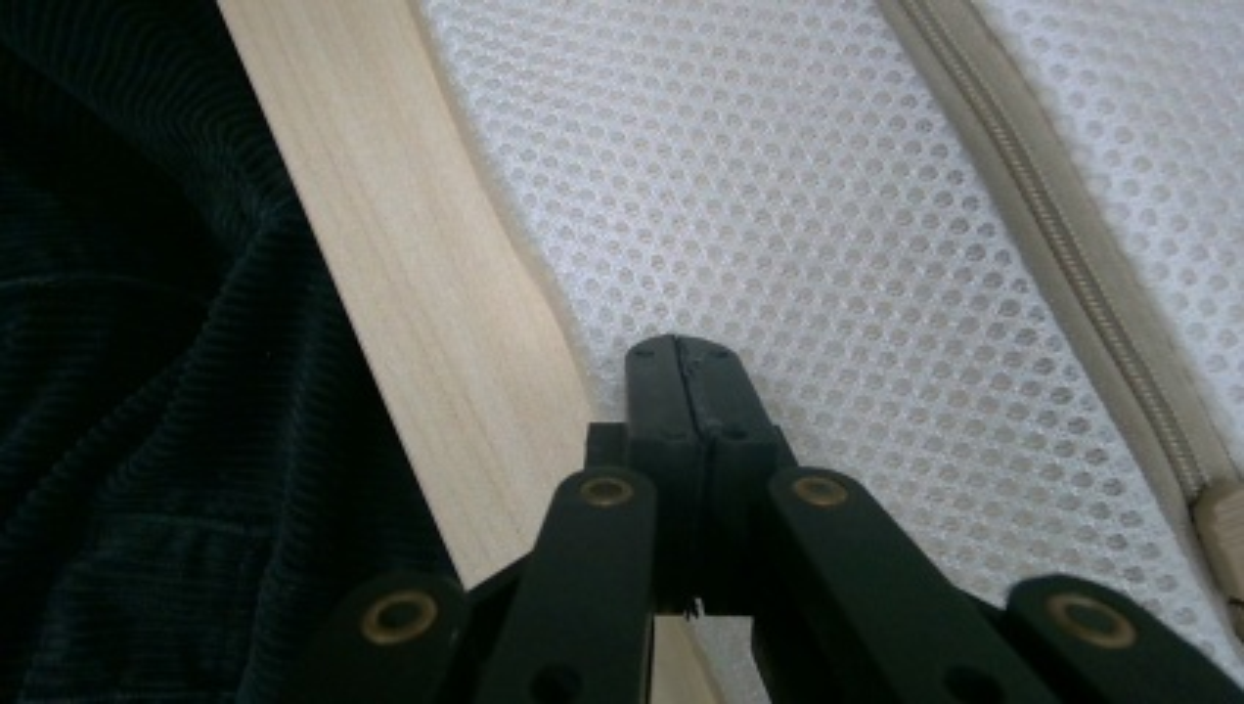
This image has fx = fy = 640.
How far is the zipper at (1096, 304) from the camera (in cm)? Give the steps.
Physical span ≈ 1.4 cm
Edges: (1061, 324), (1138, 282)
Span in the image = √((1138 - 1061)² + (324 - 282)²) = 88 px
Distance from the camera = focal length · physical span / span in the image = 640 · 1.4 / 88 = 10.2 cm
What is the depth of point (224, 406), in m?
0.145
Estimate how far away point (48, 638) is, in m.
0.138
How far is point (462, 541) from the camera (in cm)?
11.5
